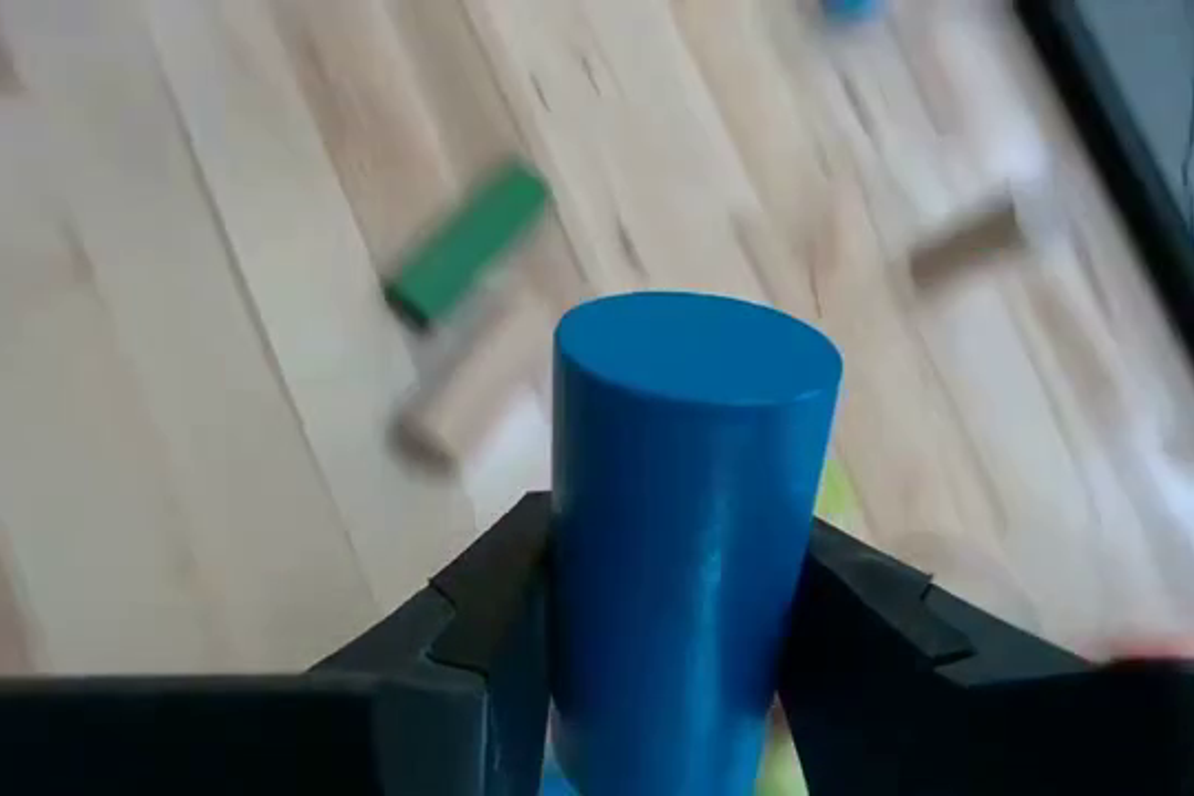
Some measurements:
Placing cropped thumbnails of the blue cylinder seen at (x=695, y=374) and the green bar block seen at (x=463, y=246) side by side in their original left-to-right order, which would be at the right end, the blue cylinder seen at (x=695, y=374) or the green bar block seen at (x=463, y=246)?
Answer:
The blue cylinder
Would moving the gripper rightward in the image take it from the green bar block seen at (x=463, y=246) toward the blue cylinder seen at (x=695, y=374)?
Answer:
Yes
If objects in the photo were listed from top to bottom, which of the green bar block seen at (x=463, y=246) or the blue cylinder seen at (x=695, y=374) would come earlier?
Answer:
The green bar block
